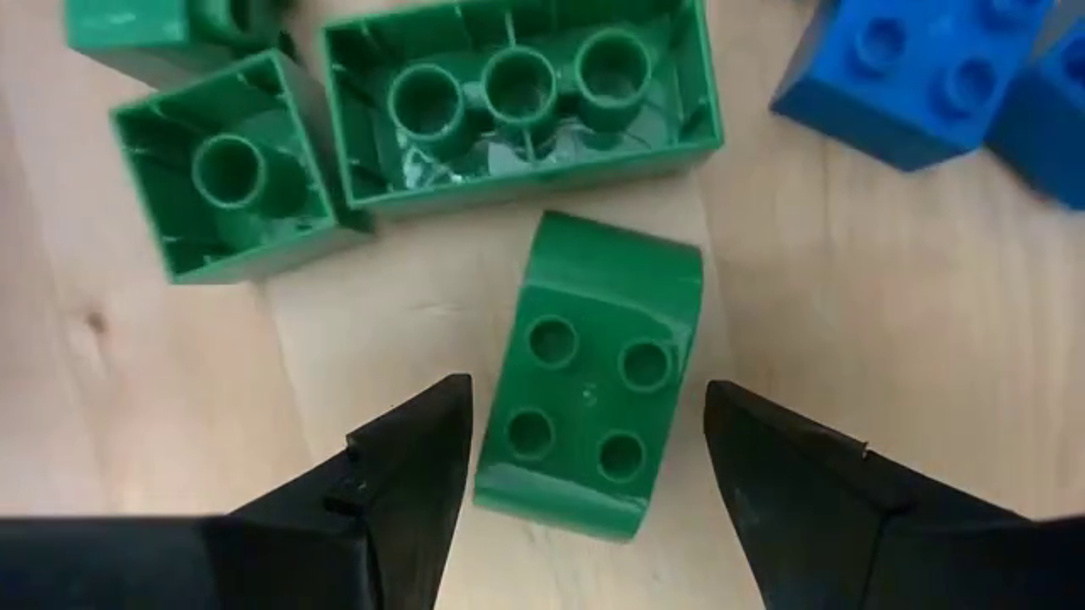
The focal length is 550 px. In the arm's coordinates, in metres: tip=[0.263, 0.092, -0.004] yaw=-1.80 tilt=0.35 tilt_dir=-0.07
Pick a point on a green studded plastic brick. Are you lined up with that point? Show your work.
Green studded plastic brick: pixel (607, 307)
Going straight down, the gripper lands at: (597, 406)
Error right in the picture ≈ 0.002 m
Error up in the picture ≈ 0.019 m
Picture right, in the arm's axes = (cos(yaw), sin(yaw)) = (cos(-1.80), sin(-1.80)) = (-0.227, -0.974)
Picture up, in the arm's axes = (-sin(yaw), cos(yaw)) = (0.974, -0.227)
Move = error right × picture right + error up × picture up = 0.002 × (-0.227, -0.974) + 0.019 × (0.974, -0.227) = (0.018, -0.006) m
Goal = tip + move = (0.263, 0.092) + (0.018, -0.006) = (0.281, 0.086) m
Length of the move = √(0.018² + (-0.006)²) = 0.019 m
Lined up (within 0.02 m)? 0.019 < 0.02, so yes
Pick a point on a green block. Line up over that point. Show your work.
Green block: pixel (166, 41)
Going straight down, the gripper lands at: (597, 406)
Error right in the picture ≈ -0.070 m
Error up in the picture ≈ 0.064 m
Picture right, in the arm's axes = (cos(yaw), sin(yaw)) = (cos(-1.80), sin(-1.80)) = (-0.227, -0.974)
Picture up, in the arm's axes = (-sin(yaw), cos(yaw)) = (0.974, -0.227)
Move = error right × picture right + error up × picture up = -0.070 × (-0.227, -0.974) + 0.064 × (0.974, -0.227) = (0.078, 0.054) m
Goal = tip + move = (0.263, 0.092) + (0.078, 0.054) = (0.341, 0.146) m
Length of the move = √(0.078² + 0.054²) = 0.095 m
Lined up before the move (within 0.02 m)? 0.095 ≥ 0.02, so no
